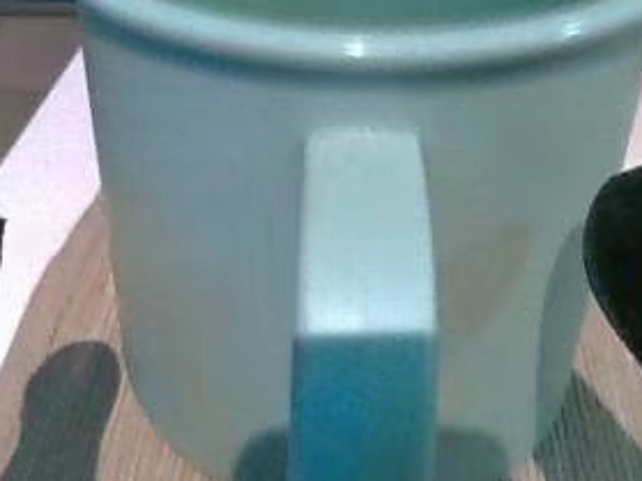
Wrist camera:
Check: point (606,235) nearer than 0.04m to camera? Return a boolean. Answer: false
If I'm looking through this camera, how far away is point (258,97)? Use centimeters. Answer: 9.9cm
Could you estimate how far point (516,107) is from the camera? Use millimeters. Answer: 100mm
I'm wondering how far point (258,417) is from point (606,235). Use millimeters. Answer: 54mm
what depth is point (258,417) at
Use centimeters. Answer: 13.0cm
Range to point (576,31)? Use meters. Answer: 0.100m
